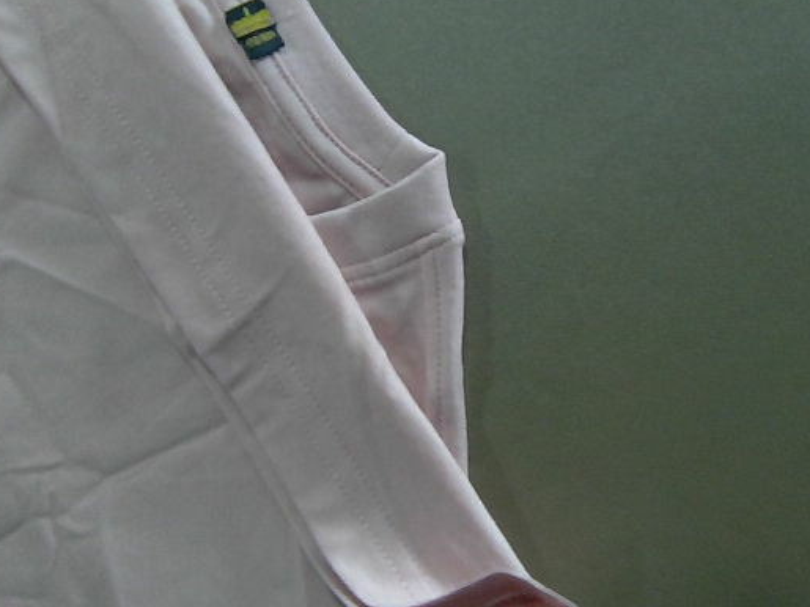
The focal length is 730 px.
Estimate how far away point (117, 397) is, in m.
0.202
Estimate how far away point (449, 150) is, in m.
0.205
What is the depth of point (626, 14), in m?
0.205
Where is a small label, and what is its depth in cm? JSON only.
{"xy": [249, 21], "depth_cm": 20.6}
